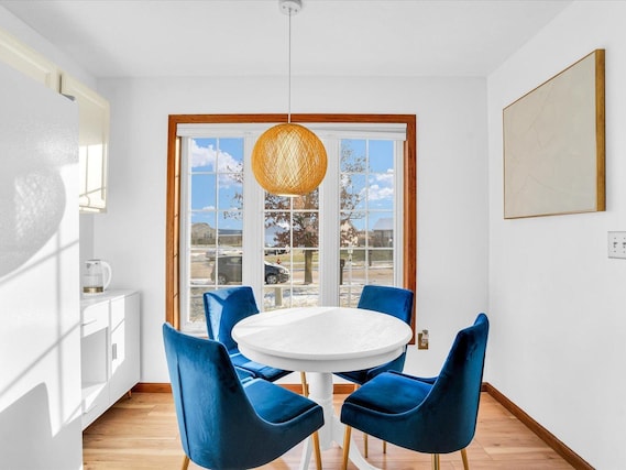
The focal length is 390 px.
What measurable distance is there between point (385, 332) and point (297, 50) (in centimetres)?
184

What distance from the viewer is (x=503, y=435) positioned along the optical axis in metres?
2.33

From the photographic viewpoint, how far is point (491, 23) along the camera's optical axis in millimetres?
2234

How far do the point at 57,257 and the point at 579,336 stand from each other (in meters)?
2.32

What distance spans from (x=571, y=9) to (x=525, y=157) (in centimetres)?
79

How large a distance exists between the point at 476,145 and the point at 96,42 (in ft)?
8.75

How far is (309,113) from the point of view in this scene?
115 inches

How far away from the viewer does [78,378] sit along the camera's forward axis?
4.32ft

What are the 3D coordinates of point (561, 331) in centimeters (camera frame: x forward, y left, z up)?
(214, -134, -52)

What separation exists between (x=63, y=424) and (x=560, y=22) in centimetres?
291

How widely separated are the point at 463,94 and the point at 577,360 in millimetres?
1939

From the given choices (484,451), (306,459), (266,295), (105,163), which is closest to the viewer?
(306,459)

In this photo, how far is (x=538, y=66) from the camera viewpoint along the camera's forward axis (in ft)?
7.70

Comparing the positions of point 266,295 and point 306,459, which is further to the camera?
point 266,295

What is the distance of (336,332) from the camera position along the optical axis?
5.98 ft

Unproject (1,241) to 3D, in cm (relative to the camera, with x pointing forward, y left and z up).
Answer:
(96, 77, -2)

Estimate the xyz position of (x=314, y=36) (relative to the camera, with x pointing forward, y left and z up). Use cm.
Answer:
(235, -1, 119)

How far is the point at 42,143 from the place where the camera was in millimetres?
1102

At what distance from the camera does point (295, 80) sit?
2913 mm

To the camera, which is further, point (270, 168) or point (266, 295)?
point (266, 295)

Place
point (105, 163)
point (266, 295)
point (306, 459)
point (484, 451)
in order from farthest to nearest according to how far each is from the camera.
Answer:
1. point (266, 295)
2. point (105, 163)
3. point (484, 451)
4. point (306, 459)

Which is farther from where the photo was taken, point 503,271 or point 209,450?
point 503,271

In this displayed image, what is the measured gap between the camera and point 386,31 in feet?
7.53
